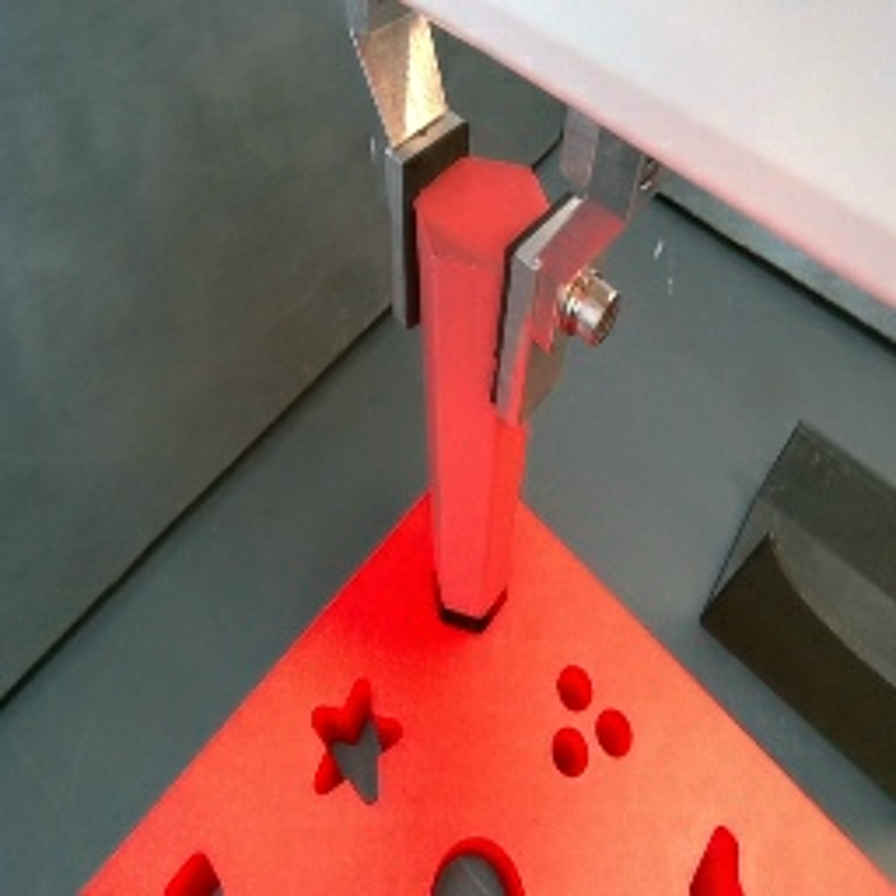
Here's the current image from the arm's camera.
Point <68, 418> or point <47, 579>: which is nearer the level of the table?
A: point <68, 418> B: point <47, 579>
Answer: B
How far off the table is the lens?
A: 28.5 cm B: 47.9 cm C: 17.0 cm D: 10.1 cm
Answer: A
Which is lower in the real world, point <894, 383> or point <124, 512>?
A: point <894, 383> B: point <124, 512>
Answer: A
